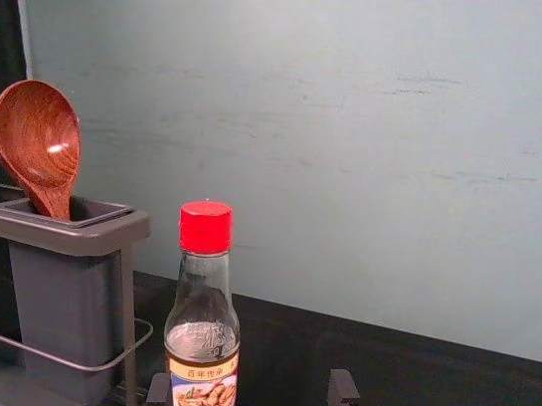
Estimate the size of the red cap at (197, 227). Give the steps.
Real size ≈ 2.9 cm
Edge pixels: (179, 227), (232, 227)
Apparent size = 232 - 179 = 53 px
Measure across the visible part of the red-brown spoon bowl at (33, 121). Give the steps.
Real size ≈ 6.7 cm
Edge pixels: (25, 190), (44, 83)
Apparent size = √((44 - 25)² + (190 - 83)²) = 109 px
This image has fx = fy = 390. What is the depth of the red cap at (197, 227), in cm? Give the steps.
Distance = focal length × real size / apparent size = 390 × 2.9 / 53 = 21.3 cm
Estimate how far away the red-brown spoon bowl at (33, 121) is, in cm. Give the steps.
Distance = focal length × real size / apparent size = 390 × 6.7 / 109 = 24.0 cm
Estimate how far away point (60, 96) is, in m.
0.248
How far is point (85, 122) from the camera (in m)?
0.871
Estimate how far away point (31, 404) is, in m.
0.289
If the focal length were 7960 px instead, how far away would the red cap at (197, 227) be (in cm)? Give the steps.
Distance = focal length × real size / apparent size = 7960 × 2.9 / 53 = 435.5 cm
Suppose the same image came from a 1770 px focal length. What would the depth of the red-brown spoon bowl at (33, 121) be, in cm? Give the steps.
Distance = focal length × real size / apparent size = 1770 × 6.7 / 109 = 108.8 cm
